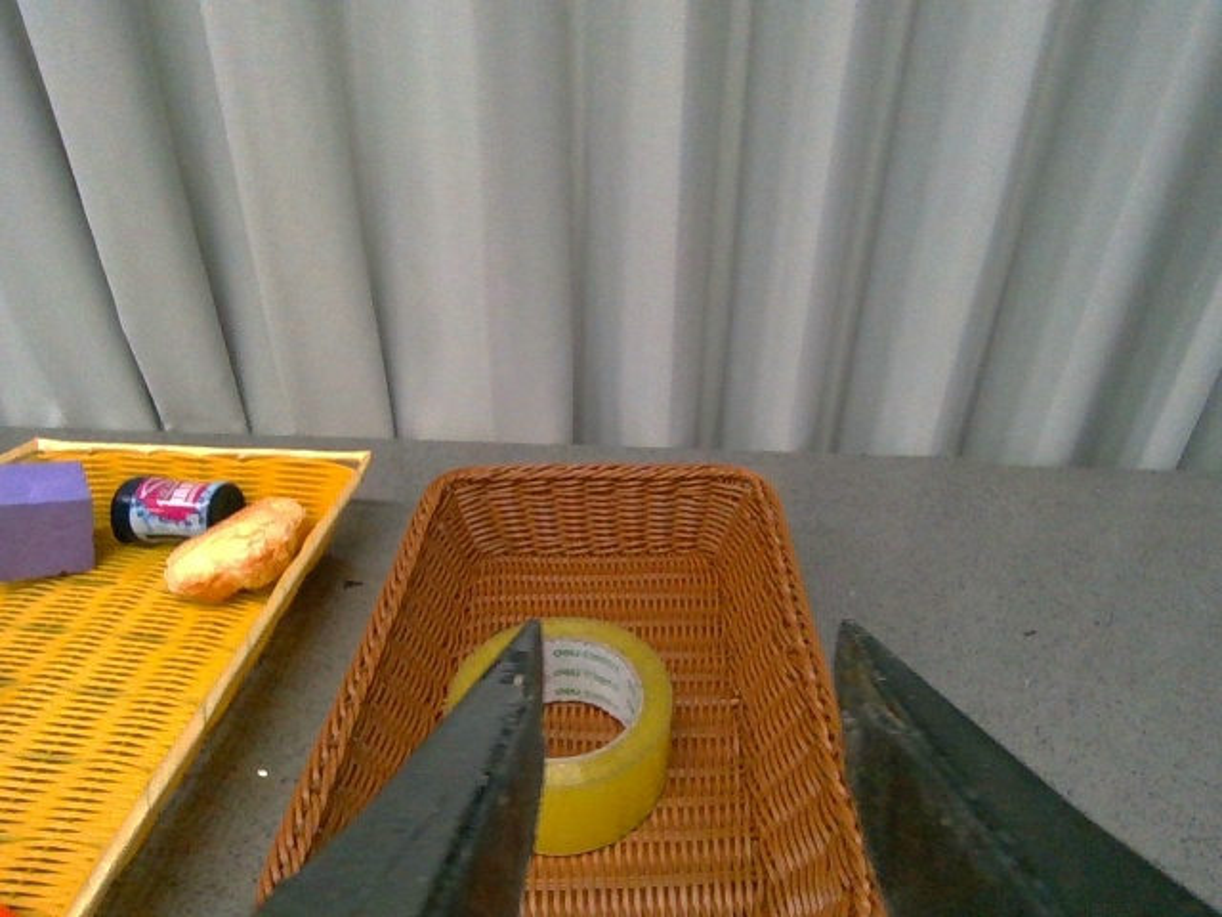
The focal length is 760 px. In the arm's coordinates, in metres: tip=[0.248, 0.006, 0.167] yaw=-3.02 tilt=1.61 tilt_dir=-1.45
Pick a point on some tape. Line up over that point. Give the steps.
Tape: at (600, 793)
Spot straight below the gripper: below the picture
Offset right in the picture ~ -0.019 m
Offset up in the picture ~ 0.152 m
Picture right, in the arm's axes = (cos(yaw), sin(yaw)) = (cos(-3.02), sin(-3.02)) = (-0.993, -0.121)
Picture up, in the arm's axes = (-sin(yaw), cos(yaw)) = (0.121, -0.993)
Move = offset right * picture right + offset up * picture up = -0.019 * (-0.993, -0.121) + 0.152 * (0.121, -0.993) = (0.037, -0.149) m
Target = tip + move = (0.248, 0.006) + (0.037, -0.149) = (0.285, -0.143) m
Distance to move = sqrt(0.037**2 + (-0.149)**2) = 0.154 m
Lined up before the move (within 0.02 m)? 0.154 >= 0.02, so no
